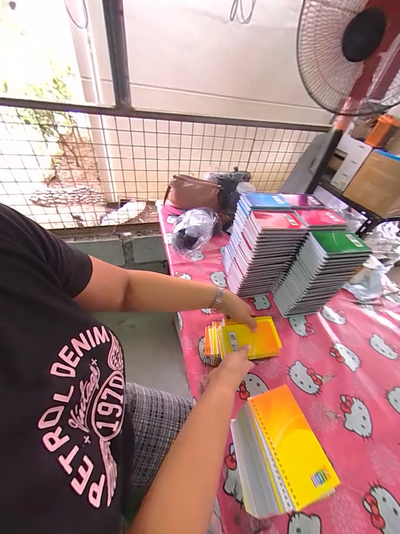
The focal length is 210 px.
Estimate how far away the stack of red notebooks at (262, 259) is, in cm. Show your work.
Edge pixels: (284, 211), (241, 297)
Real size ≈ 31.0 cm
Size in the image = √((284 - 241)² + (297 - 211)²) = 96 px
Depth = focal length · real size / size in the image = 210 · 31.0 / 96 = 67.8 cm
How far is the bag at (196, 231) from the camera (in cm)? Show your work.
Edge pixels: (205, 207), (185, 258)
Real size ≈ 21.5 cm
Size in the image = √((205 - 185)² + (258 - 207)²) = 55 px
Depth = focal length · real size / size in the image = 210 · 21.5 / 55 = 82.1 cm
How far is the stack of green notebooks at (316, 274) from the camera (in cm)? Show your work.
Edge pixels: (353, 233), (281, 314)
Real size ≈ 33.1 cm
Size in the image = √((353 - 281)² + (314 - 233)²) = 108 px
Depth = focal length · real size / size in the image = 210 · 33.1 / 108 = 64.4 cm
